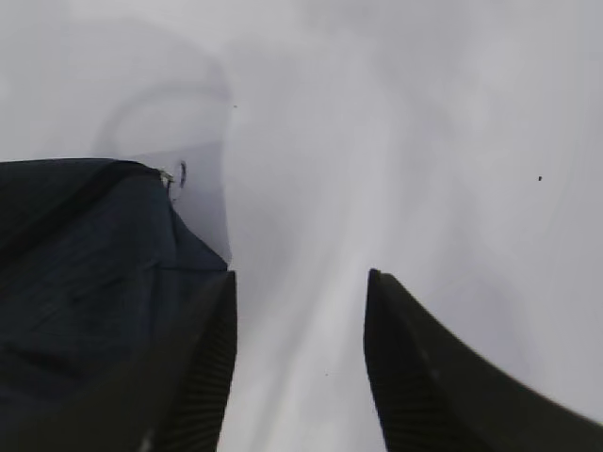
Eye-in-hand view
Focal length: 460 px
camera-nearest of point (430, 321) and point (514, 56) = Point (430, 321)
